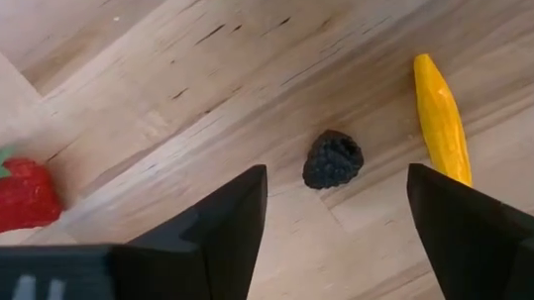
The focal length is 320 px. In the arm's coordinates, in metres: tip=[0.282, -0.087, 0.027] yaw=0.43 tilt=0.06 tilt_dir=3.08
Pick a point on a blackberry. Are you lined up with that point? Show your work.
Blackberry: pixel (333, 159)
Going straight down, the gripper lands at: (341, 152)
Gap right in the picture ≈ -0.003 m
Gap up in the picture ≈ -0.003 m
Picture right, in the arm's axes = (cos(yaw), sin(yaw)) = (cos(0.43), sin(0.43)) = (0.909, 0.417)
Picture up, in the arm's axes = (-sin(yaw), cos(yaw)) = (-0.417, 0.909)
Move = gap right · picture right + gap up · picture up = -0.003 · (0.909, 0.417) + (-0.003) · (-0.417, 0.909) = (-0.001, -0.004) m
New position = tip + move = (0.282, -0.087) + (-0.001, -0.004) = (0.281, -0.091) m
Distance to move = √((-0.001)² + (-0.004)²) = 0.004 m
Lined up (within 0.02 m)? 0.004 < 0.02, so yes
